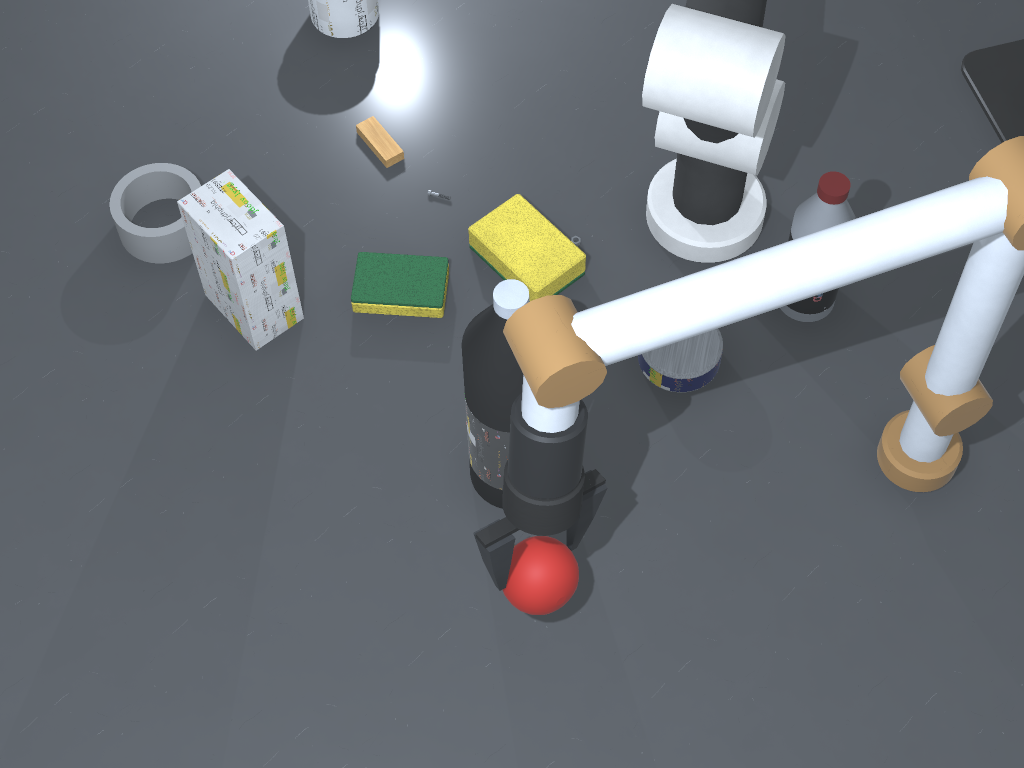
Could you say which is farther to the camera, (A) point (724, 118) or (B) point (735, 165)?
(B) point (735, 165)

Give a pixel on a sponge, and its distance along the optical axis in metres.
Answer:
[400, 284], 1.701 metres

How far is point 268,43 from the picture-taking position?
1.910 meters

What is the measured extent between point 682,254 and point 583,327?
525 mm

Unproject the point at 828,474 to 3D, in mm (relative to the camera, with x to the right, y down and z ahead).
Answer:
(313, 89, 1610)

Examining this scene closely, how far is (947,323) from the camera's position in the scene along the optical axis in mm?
1402

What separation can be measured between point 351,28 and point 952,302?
83.3 centimetres

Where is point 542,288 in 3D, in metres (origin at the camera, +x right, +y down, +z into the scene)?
(0.032, -0.099, 1.687)

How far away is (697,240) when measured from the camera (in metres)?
1.715

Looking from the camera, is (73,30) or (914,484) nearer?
(914,484)

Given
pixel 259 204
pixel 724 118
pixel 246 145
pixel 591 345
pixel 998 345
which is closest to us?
pixel 591 345

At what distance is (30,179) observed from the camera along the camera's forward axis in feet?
5.936

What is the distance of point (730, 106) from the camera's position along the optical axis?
1.447 metres

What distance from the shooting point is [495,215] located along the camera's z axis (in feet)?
5.688

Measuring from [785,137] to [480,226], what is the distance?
0.373m

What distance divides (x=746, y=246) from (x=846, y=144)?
0.637ft

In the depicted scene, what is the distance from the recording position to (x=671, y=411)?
1648 millimetres

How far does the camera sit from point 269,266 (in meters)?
1.601
